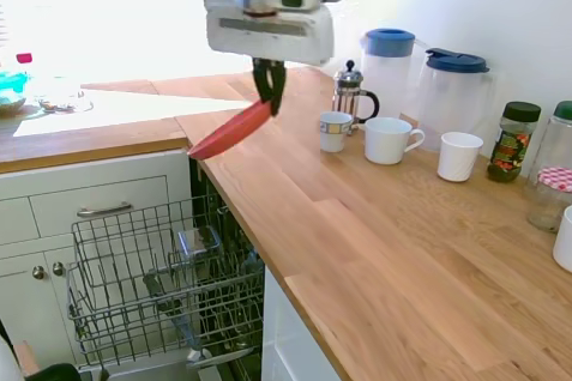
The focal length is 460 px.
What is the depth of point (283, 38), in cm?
64.1
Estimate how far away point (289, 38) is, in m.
0.636
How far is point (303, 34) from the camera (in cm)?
62.3
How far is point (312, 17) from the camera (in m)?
0.593
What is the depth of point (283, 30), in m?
0.636
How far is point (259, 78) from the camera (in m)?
0.710
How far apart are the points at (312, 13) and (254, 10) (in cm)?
8.3
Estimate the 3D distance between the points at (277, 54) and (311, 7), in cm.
9.2
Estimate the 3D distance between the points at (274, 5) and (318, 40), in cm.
7.2
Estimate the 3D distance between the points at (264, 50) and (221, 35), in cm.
7.5
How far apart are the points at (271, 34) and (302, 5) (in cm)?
7.3
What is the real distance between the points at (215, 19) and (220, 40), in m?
0.029
